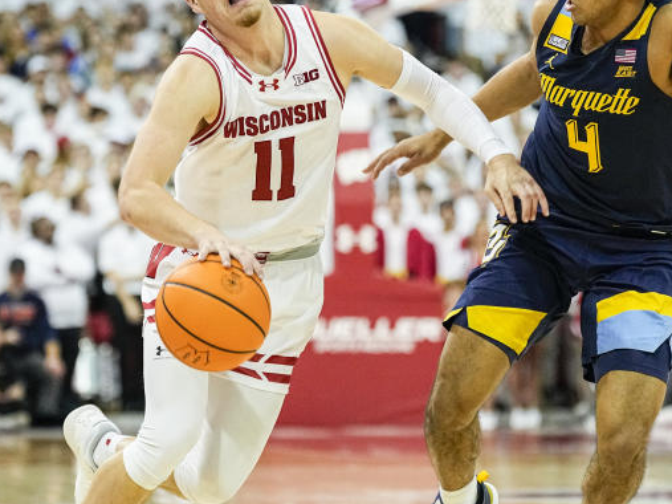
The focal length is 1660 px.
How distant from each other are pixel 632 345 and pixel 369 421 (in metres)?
8.02

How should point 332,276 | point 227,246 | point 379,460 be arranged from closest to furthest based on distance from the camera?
point 227,246 → point 379,460 → point 332,276

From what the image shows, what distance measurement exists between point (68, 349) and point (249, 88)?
8682 mm

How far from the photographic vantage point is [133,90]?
15864 mm

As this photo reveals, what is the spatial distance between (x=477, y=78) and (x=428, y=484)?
9324mm

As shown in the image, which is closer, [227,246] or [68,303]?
[227,246]

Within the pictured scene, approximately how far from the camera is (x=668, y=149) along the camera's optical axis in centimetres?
540

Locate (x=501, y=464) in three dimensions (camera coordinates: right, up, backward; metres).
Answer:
(1.04, -1.33, -10.43)

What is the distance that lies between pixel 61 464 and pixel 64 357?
3.13 meters

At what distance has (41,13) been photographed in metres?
17.3

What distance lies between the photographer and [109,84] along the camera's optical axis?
52.9ft

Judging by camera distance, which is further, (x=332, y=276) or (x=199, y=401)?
(x=332, y=276)

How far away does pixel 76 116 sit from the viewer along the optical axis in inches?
617

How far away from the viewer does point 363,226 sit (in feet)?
43.0

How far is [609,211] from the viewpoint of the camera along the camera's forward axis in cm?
550

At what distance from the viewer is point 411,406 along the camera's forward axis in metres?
13.3

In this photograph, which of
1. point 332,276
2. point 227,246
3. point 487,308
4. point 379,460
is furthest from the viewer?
point 332,276

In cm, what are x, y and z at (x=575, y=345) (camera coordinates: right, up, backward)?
(210, -82, -1452)

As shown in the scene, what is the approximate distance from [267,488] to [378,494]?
26.2 inches

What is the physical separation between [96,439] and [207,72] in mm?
1362

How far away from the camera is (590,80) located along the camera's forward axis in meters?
5.43

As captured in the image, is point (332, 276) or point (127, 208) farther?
point (332, 276)

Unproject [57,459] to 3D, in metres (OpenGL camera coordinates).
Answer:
(-1.78, -1.33, -10.64)
